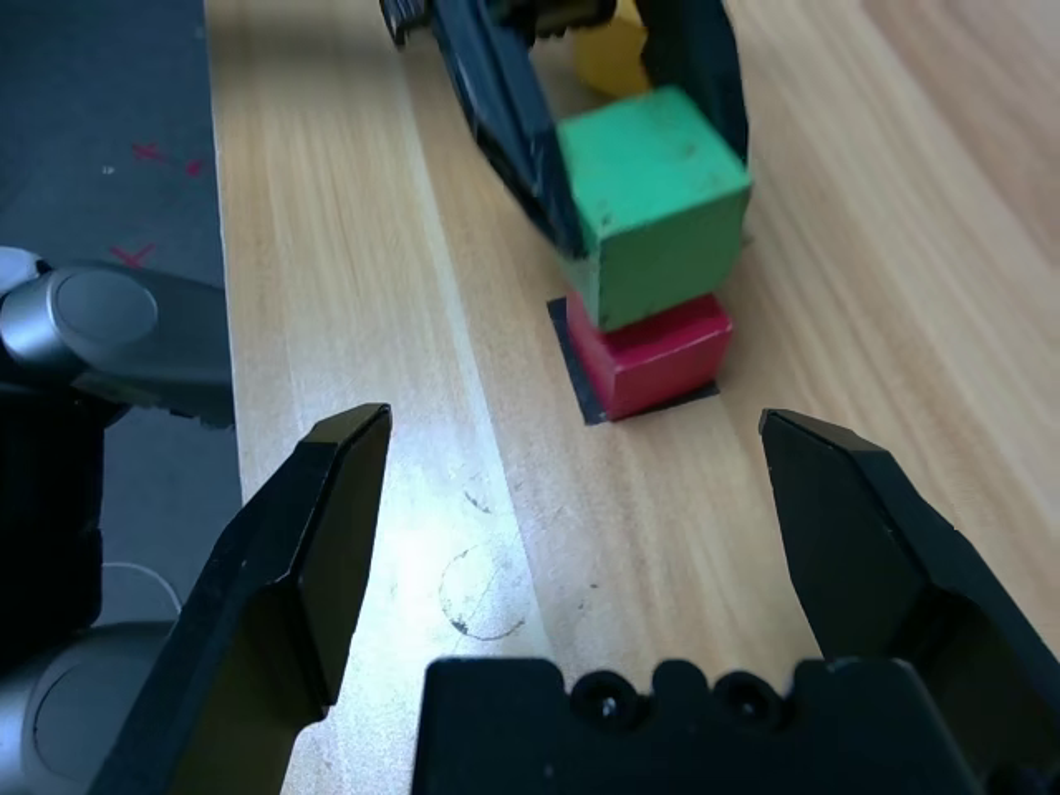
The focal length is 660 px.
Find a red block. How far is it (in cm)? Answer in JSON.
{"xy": [641, 365], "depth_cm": 19.9}
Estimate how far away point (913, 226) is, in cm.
25.8
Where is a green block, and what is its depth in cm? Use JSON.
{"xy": [660, 186], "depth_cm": 15.9}
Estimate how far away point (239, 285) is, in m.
0.266
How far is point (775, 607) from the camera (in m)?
0.200
